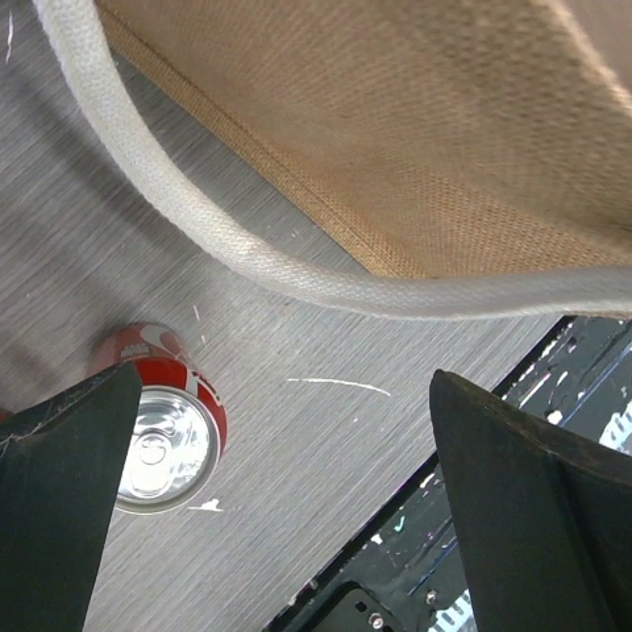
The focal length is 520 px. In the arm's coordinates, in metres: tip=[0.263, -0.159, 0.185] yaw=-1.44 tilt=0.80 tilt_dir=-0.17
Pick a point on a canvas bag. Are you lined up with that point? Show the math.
Canvas bag: pixel (462, 138)
Where the gripper would land if lowered vertically: (202, 311)
Gap right in the picture ≈ 0.032 m
Gap up in the picture ≈ 0.062 m
Picture right, in the arm's axes = (cos(yaw), sin(yaw)) = (cos(-1.44), sin(-1.44)) = (0.130, -0.991)
Picture up, in the arm's axes = (-sin(yaw), cos(yaw)) = (0.991, 0.130)
Move = gap right × picture right + gap up × picture up = 0.032 × (0.130, -0.991) + 0.062 × (0.991, 0.130) = (0.066, -0.024) m
New position = tip + move = (0.263, -0.159) + (0.066, -0.024) = (0.329, -0.183) m
Distance to move = √(0.066² + (-0.024)²) = 0.070 m
Lined up (within 0.02 m)? 0.070 ≥ 0.02, so no
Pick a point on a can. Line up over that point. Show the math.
Can: pixel (178, 440)
Where the gripper would land if lowered vertically: (202, 311)
Gap right in the picture ≈ -0.025 m
Gap up in the picture ≈ -0.039 m
Picture right, in the arm's axes = (cos(yaw), sin(yaw)) = (cos(-1.44), sin(-1.44)) = (0.130, -0.991)
Picture up, in the arm's axes = (-sin(yaw), cos(yaw)) = (0.991, 0.130)
Move = gap right × picture right + gap up × picture up = -0.025 × (0.130, -0.991) + (-0.039) × (0.991, 0.130) = (-0.042, 0.020) m
New position = tip + move = (0.263, -0.159) + (-0.042, 0.020) = (0.221, -0.139) m
Distance to move = √((-0.042)² + 0.020²) = 0.047 m
Already lined up (within 0.02 m)? 0.047 ≥ 0.02, so no
